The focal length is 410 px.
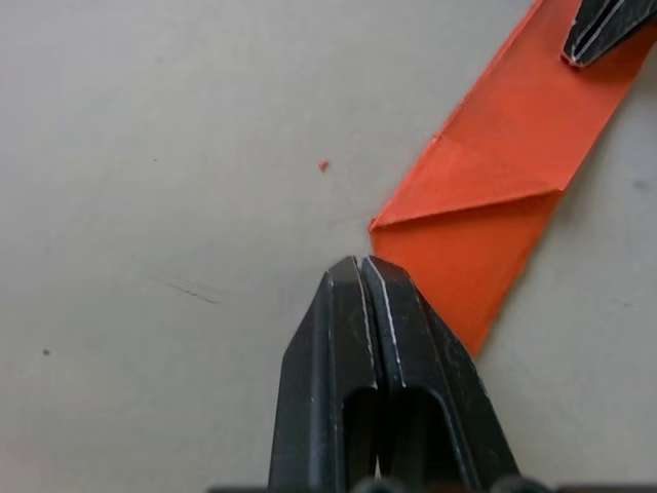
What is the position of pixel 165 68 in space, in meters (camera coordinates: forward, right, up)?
(0.124, -0.050, 0.055)

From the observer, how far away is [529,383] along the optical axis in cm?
9.6

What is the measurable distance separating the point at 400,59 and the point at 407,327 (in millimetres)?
91

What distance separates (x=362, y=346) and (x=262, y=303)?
0.043 m

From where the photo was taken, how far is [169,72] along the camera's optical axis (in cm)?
12.4

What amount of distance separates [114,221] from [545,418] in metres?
0.119

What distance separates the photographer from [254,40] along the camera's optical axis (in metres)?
0.127

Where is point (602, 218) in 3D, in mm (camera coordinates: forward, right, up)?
(109, 75, 7)

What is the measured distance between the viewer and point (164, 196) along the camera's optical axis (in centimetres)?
11.0

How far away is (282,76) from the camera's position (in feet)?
0.402

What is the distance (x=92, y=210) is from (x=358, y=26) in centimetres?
9.7

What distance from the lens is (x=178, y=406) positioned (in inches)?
3.62

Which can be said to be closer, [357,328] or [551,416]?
[357,328]

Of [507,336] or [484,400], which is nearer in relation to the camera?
[484,400]

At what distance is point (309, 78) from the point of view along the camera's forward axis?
0.122m

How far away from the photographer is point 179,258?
0.343 feet

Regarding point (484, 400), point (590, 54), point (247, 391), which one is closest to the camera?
point (484, 400)

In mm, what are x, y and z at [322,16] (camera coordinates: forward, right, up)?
(129, -2, 73)

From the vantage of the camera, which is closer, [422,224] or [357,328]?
[357,328]

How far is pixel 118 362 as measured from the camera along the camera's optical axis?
9.6 centimetres

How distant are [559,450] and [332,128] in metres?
0.099

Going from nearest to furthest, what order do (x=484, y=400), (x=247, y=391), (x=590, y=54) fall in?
1. (x=484, y=400)
2. (x=247, y=391)
3. (x=590, y=54)
